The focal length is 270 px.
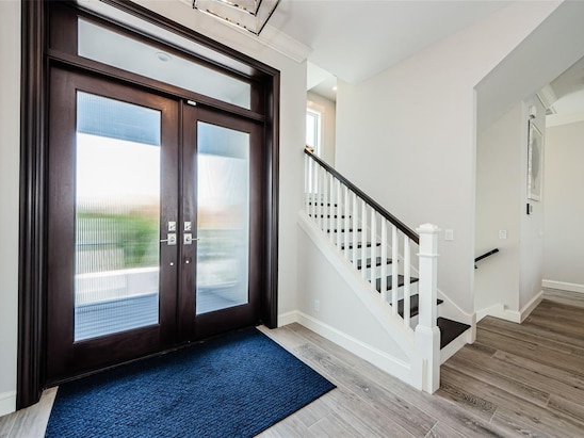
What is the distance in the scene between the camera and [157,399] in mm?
1739

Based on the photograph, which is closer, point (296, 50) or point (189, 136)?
point (189, 136)

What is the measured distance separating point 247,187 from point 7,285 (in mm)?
1909

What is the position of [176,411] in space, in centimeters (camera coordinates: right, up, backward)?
(-72, -120, -164)

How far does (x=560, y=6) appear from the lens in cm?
224

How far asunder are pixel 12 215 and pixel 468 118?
380cm

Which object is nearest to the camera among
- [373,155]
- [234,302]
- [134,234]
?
[134,234]

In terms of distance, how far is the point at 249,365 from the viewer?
2.16 metres

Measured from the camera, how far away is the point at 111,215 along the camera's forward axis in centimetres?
203

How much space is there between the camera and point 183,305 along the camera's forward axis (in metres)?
2.39

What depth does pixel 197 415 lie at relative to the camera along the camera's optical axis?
1.62 meters

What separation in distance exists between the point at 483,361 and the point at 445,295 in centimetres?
69

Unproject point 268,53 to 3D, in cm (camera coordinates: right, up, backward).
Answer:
(-26, 173, -278)

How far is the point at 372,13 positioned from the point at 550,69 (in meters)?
2.19

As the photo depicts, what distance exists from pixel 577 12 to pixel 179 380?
4.49m

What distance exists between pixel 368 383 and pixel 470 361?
3.56 feet

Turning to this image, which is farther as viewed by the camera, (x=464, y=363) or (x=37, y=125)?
(x=464, y=363)

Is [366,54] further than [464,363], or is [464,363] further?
[366,54]

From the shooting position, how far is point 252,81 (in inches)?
114

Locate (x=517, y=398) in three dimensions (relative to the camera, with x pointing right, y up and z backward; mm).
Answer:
(1565, -1246, -1897)

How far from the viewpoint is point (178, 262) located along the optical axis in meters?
2.35

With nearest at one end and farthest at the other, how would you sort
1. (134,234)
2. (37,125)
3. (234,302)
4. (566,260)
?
1. (37,125)
2. (134,234)
3. (234,302)
4. (566,260)

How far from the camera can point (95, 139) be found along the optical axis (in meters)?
1.98
